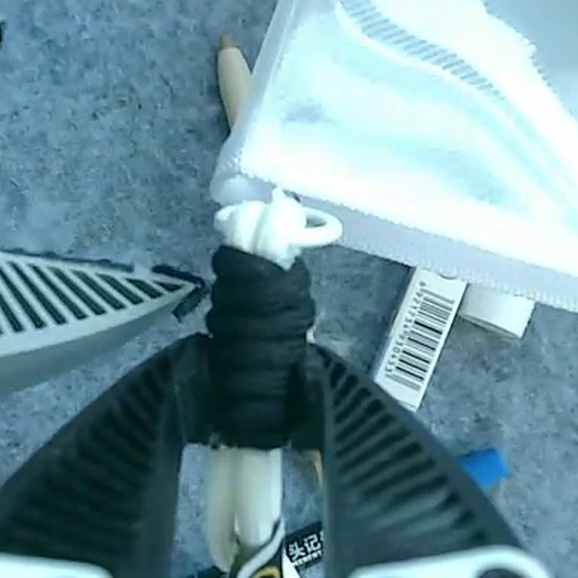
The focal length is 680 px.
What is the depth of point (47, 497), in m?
0.09
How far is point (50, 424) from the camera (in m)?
0.20
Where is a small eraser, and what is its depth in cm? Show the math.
Pixel: (498, 312)
Opposite edges: (461, 299), (527, 321)
Size in pixels = √((527 − 461)² + (321 − 299)²) = 70 px
True size ≈ 2.0 cm
Distance from the camera = focal length × true size ÷ size in pixels = 680 × 2.0 ÷ 70 = 19.4 cm
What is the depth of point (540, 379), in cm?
21.0
